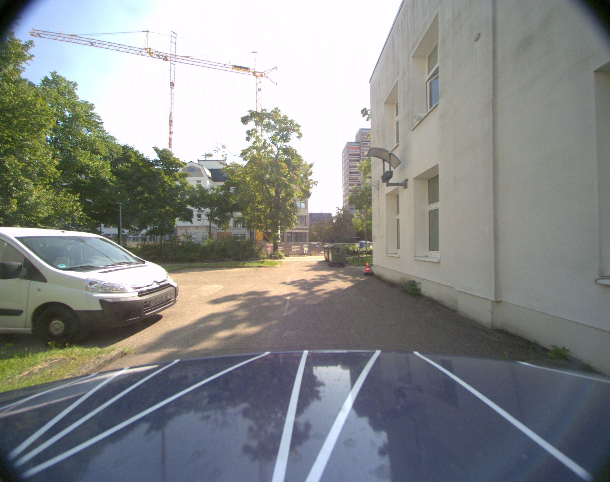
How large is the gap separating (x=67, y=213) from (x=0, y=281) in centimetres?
1126

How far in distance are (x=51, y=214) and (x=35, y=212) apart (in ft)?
4.60

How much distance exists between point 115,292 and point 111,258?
160cm

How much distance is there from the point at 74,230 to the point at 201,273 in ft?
35.2

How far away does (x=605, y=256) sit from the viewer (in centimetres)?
224

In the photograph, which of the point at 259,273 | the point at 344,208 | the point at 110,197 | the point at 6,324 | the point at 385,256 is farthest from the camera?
the point at 344,208

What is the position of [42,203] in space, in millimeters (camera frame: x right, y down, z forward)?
(-12800, -1933, 10394)

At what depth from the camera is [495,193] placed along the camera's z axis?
10.9 feet

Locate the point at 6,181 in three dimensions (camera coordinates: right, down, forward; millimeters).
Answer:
(-11173, -2300, 7988)

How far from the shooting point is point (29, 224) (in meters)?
9.02

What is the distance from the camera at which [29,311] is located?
310 cm

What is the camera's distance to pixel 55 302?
10.2 ft

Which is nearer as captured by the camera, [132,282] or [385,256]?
[132,282]

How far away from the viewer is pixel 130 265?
4.77m

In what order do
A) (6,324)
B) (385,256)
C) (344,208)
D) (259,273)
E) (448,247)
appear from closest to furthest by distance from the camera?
(6,324), (448,247), (385,256), (259,273), (344,208)

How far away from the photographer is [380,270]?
27.5 ft

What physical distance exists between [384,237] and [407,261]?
1906mm

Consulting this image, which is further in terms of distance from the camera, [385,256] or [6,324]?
[385,256]

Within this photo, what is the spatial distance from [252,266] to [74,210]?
9.69m

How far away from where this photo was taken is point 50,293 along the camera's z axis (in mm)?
3139

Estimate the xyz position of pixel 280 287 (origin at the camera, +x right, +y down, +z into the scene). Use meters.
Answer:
(-0.96, 1.64, 7.91)

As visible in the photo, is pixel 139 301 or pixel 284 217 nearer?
pixel 139 301

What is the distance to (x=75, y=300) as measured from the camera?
3.18 meters
